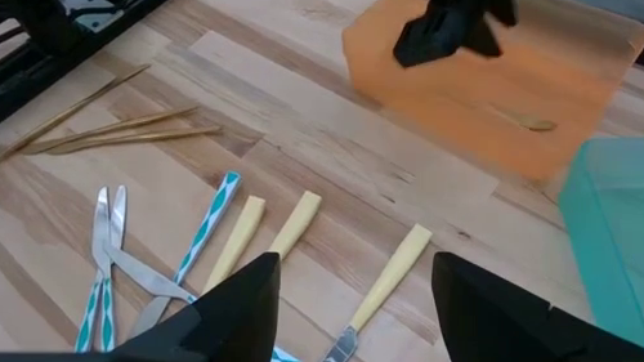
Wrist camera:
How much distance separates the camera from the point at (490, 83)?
47.7 cm
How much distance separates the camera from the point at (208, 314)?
7.0 cm
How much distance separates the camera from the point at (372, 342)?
33.5 cm
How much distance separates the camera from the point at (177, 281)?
37.6 cm
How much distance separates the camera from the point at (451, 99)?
46.8 cm
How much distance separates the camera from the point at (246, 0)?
60.3 cm
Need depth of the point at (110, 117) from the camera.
50.0 cm
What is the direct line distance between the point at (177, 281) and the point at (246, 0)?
41.6 cm
